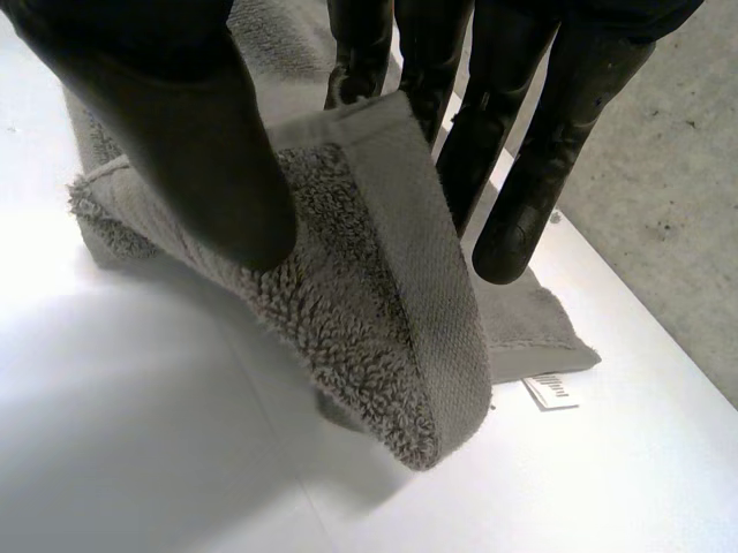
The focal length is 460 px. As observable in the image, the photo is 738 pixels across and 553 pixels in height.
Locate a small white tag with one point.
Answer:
(548, 391)

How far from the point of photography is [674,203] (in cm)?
52.3

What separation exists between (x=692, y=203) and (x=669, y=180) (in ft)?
0.119

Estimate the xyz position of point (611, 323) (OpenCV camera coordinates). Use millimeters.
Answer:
(263, 54, 482)

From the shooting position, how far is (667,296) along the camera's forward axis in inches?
21.17

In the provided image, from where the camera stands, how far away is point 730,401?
507 millimetres

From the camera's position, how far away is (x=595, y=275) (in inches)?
20.78

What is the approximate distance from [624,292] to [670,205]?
4.43 inches

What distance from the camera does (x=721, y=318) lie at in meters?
0.506

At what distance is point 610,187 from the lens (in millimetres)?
565

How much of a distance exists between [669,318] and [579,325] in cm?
17.3

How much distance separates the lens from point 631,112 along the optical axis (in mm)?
541

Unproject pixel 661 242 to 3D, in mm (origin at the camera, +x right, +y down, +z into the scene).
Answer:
(352, -36, 536)

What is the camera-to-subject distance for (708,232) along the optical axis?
505 millimetres

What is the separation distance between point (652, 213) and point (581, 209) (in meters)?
0.080
